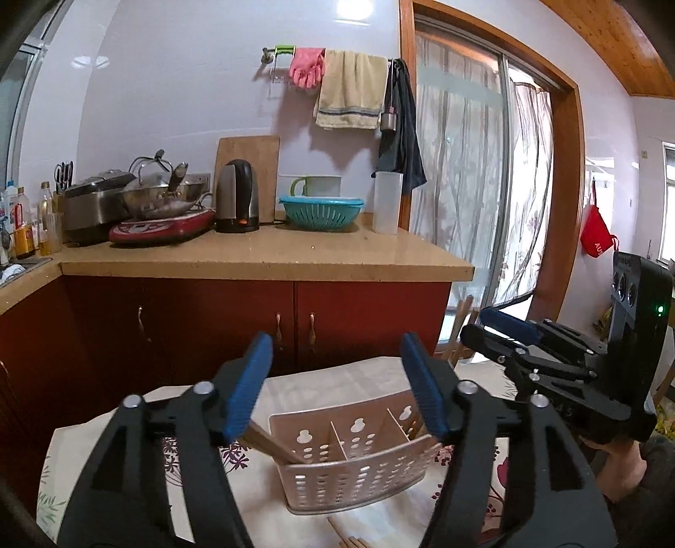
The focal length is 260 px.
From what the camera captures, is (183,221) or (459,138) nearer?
(183,221)

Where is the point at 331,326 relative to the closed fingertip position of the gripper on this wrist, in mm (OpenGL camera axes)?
(-11, -87, -441)

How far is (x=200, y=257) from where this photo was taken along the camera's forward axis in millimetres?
505

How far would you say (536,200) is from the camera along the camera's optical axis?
137.9cm

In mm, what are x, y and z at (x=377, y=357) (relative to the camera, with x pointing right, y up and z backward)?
(90, -191, -557)

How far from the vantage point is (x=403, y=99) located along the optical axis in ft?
2.74

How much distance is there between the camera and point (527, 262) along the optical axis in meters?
1.52

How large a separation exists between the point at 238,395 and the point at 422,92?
151.3 centimetres

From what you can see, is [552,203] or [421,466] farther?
[552,203]

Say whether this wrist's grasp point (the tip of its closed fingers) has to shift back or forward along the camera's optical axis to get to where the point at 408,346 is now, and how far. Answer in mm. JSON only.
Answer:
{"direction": "back", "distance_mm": 20}

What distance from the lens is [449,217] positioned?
1.32 metres

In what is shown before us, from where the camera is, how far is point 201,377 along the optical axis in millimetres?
573

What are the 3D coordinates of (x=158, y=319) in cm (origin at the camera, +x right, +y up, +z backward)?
(-42.7, -11.2, -51.0)

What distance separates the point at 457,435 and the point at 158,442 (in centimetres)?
10.1

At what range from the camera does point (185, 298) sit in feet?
1.65

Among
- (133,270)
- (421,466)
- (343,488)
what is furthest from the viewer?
(133,270)

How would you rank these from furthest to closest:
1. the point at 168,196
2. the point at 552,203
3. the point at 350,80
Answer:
1. the point at 552,203
2. the point at 350,80
3. the point at 168,196

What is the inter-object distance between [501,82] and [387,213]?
1.33m

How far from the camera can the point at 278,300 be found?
536 mm

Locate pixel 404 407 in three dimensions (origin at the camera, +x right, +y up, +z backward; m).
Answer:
(0.074, -0.149, -0.252)

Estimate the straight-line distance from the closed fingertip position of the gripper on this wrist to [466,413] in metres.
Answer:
0.08

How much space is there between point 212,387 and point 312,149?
3.359 ft

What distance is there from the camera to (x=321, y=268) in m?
0.51

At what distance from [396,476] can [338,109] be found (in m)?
1.05

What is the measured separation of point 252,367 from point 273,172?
37.10 inches

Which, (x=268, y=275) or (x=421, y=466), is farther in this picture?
(x=268, y=275)

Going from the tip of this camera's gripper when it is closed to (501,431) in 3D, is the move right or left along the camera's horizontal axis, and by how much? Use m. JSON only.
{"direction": "right", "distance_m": 0.056}
